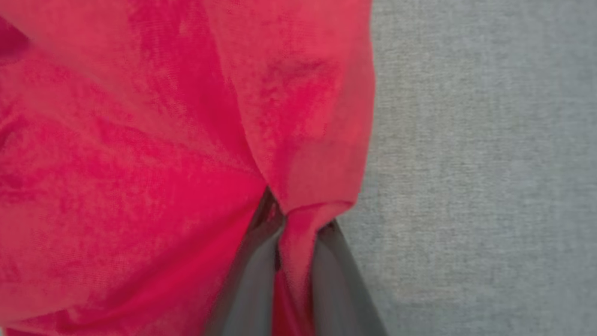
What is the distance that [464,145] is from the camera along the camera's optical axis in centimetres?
12.6

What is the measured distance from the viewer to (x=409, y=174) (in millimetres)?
125

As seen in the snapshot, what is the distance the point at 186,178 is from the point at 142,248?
0.109 feet

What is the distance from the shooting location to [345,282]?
0.218 ft

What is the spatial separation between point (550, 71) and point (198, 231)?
0.165 m

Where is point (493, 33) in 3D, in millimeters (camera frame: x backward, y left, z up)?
(-130, -85, 59)

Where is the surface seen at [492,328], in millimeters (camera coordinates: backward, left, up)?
(-124, -79, -66)

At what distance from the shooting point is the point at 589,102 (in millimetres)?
129

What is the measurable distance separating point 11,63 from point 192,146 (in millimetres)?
94

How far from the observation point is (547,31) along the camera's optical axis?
13.1 centimetres

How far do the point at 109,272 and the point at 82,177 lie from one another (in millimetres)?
41

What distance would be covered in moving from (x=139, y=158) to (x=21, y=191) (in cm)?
5.6

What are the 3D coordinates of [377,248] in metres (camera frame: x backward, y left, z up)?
(-0.123, -0.032, -0.033)

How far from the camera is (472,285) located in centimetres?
12.4

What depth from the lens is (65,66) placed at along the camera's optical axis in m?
0.117

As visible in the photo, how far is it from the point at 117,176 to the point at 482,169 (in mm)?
152

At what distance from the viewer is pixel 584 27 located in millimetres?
132

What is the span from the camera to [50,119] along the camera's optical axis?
0.118 m
